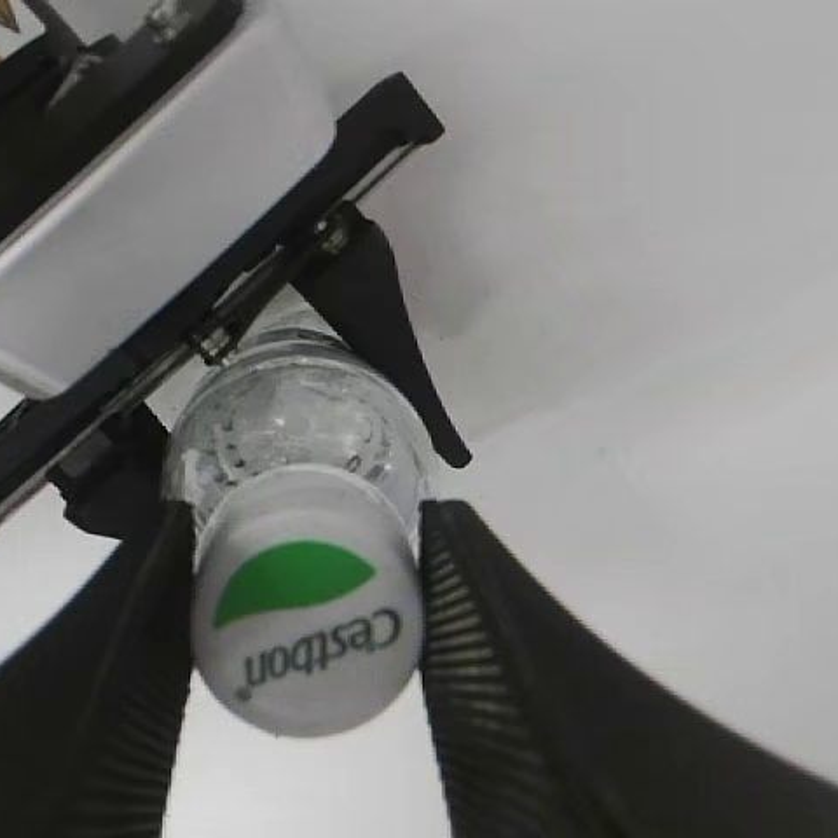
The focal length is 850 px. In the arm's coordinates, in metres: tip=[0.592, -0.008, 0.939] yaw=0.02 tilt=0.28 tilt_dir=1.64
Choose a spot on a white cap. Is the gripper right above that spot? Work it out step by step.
White cap: at (306, 603)
Where the gripper would land: (310, 566)
Gap right in the image ≈ 0.000 m
Gap up in the image ≈ 0.002 m
Image right, in the arm's axes = (cos(yaw), sin(yaw)) = (cos(0.02), sin(0.02)) = (1.000, 0.020)
Image up, in the arm's axes = (-sin(yaw), cos(yaw)) = (-0.020, 1.000)
Move = gap right × image right + gap up × image up = 0.000 × (1.000, 0.020) + 0.002 × (-0.020, 1.000) = (0.000, 0.002) m
New position = tip + move = (0.592, -0.008) + (0.000, 0.002) = (0.592, -0.006) m
Distance to move = √(0.000² + 0.002²) = 0.002 m
Lined up (within 0.02 m)? 0.002 < 0.02, so yes
